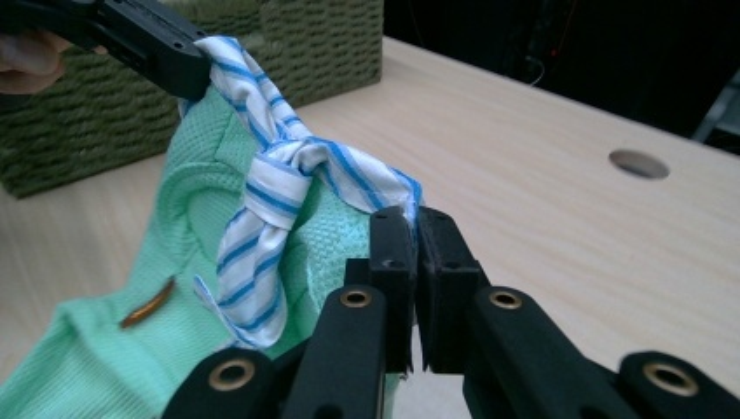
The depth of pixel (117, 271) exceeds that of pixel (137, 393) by 6.3 cm.
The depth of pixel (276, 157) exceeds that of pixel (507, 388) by 5.0 cm.
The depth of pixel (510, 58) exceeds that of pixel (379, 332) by 149.6 cm.
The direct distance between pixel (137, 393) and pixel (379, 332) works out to 17.3 cm.
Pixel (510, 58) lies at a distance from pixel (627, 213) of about 147.0 cm.
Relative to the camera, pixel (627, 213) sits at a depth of 28.7 cm.
